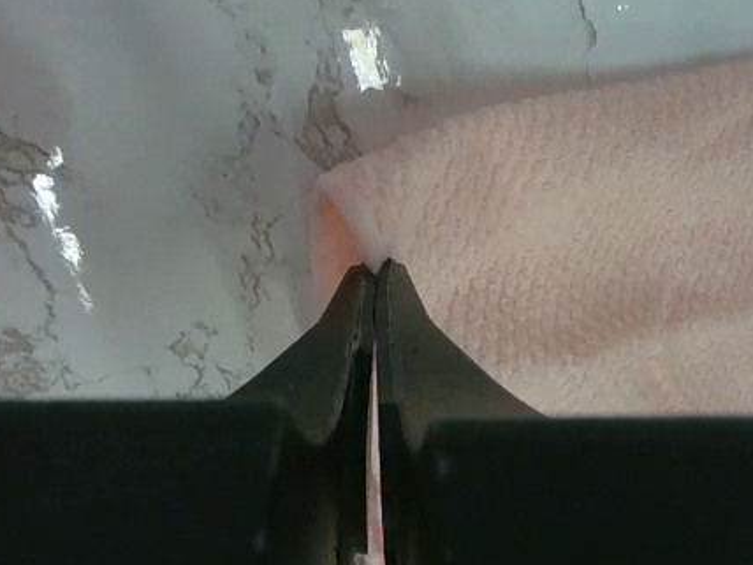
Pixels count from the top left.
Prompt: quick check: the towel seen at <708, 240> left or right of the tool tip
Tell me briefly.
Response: To center on the towel seen at <708, 240>, the arm must translate right.

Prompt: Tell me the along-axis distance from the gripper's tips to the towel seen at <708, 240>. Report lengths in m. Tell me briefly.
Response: To be level with the towel seen at <708, 240>, the gripper must still advance 0.041 m.

